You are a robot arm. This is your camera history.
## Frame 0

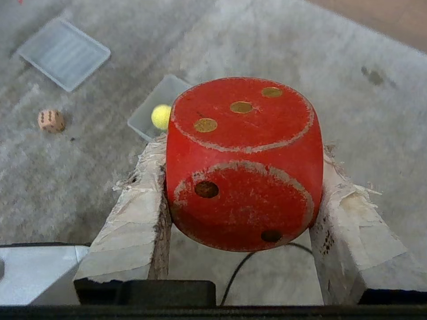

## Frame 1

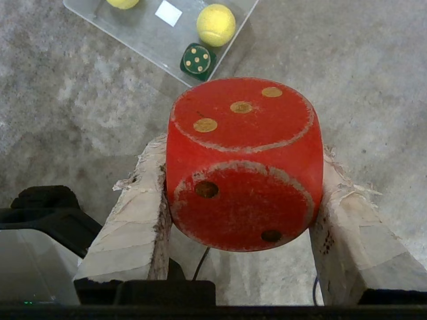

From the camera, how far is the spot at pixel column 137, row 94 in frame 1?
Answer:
It's roughly 55.3 cm from the lens.
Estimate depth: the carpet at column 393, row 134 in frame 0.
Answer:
It's roughly 75.4 cm from the lens.
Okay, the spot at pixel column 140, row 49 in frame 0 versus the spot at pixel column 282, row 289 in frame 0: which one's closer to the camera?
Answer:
The spot at pixel column 282, row 289 in frame 0, it seems.
